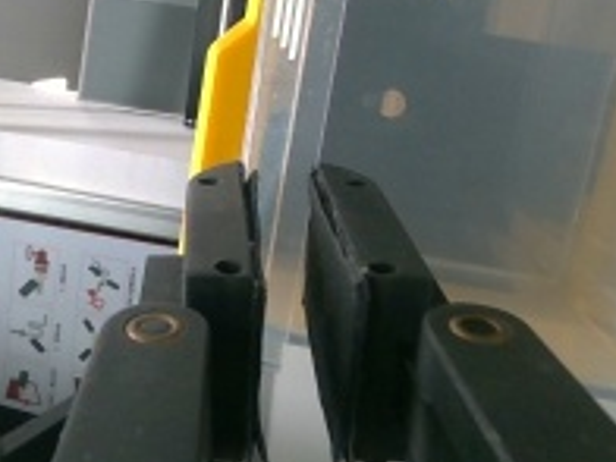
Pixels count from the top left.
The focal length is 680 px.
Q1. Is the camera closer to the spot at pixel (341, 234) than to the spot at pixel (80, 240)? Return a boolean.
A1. true

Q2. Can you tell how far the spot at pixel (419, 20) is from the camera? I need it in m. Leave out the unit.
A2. 0.168

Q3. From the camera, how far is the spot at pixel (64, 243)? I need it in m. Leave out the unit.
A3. 1.355

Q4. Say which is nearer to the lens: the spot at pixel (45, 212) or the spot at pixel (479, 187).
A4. spot at pixel (479, 187)

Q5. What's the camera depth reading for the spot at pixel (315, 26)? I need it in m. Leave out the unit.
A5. 0.089

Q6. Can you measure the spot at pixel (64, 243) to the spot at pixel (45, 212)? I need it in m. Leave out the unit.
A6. 0.076

